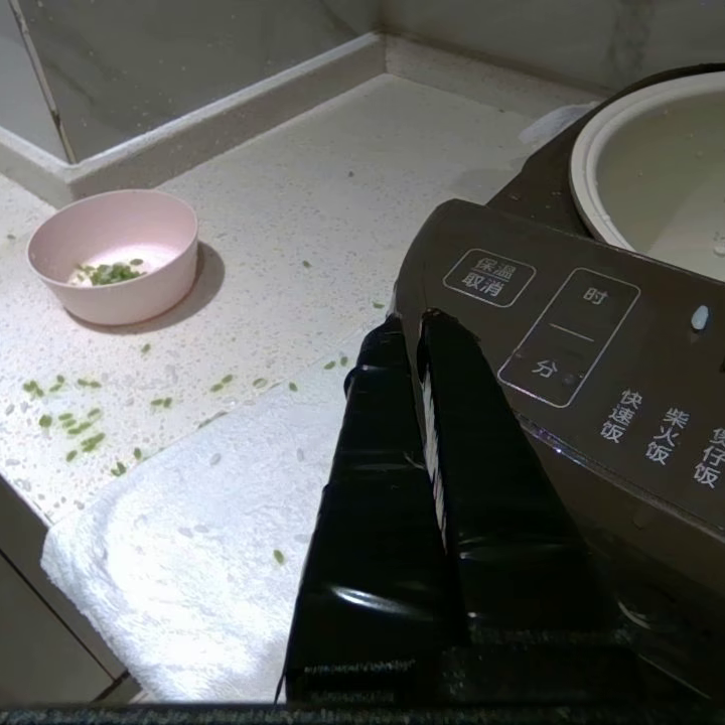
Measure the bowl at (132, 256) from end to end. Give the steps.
Real span ≈ 11.8 cm
Edge pixels: (32, 268), (198, 249)
Apparent span = √((198 − 32)² + (268 − 249)²) = 167 px
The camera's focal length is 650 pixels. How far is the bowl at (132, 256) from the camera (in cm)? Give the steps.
Depth = focal length × real span ÷ apparent span = 650 × 11.8 ÷ 167 = 45.9 cm
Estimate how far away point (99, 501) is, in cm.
35.2
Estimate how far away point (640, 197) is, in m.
0.338
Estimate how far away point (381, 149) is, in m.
0.624
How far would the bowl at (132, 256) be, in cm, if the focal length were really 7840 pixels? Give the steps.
Depth = focal length × real span ÷ apparent span = 7840 × 11.8 ÷ 167 = 554.0 cm
